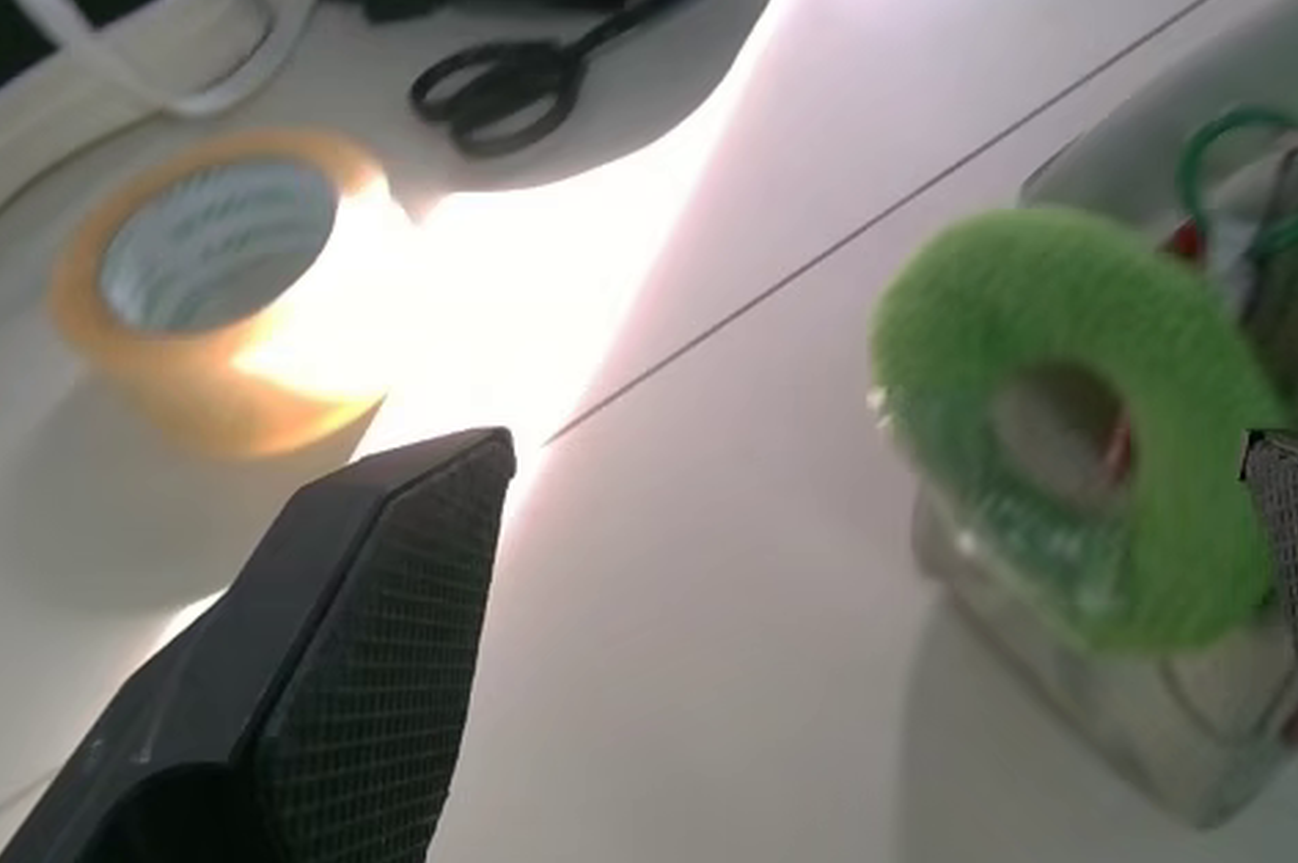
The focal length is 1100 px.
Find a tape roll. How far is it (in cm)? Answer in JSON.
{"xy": [232, 287], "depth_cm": 34.9}
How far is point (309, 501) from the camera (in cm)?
7.7
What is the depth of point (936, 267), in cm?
16.3
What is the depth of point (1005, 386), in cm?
16.8
